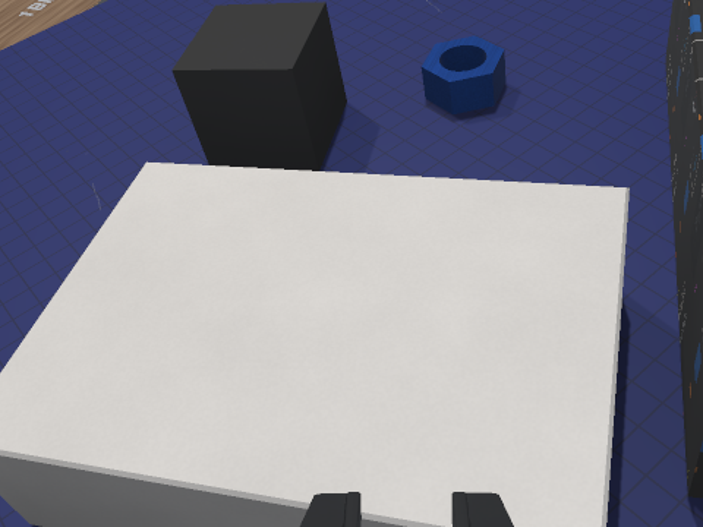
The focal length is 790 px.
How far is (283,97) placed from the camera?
0.804ft

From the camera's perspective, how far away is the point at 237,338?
0.17 metres

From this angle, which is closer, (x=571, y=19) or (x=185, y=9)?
(x=571, y=19)

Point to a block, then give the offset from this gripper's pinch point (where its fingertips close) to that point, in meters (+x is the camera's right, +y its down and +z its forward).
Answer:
(264, 85), offset (-0.035, -0.090, 0.129)

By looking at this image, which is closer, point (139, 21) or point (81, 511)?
point (81, 511)

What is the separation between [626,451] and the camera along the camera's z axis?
175mm

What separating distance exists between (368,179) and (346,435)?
2.92 inches

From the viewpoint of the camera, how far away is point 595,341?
0.15 m

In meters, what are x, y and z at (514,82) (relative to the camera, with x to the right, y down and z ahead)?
(0.059, -0.065, 0.281)

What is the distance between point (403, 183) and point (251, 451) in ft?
0.26

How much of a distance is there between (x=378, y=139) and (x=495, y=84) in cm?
4.5

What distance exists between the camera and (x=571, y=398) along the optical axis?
145 mm

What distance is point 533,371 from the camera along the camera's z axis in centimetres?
15.1

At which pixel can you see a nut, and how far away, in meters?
[467,84], 0.265 meters

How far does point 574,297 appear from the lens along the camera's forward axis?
161 millimetres

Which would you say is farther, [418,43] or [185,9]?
[185,9]

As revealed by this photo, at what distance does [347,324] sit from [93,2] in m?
0.29

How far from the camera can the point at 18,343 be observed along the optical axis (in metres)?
0.23

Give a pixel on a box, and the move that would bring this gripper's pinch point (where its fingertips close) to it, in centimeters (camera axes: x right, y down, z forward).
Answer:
(318, 354), offset (-1.5, -1.6, 4.9)

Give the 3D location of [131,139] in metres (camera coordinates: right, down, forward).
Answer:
(-0.081, -0.046, 0.297)
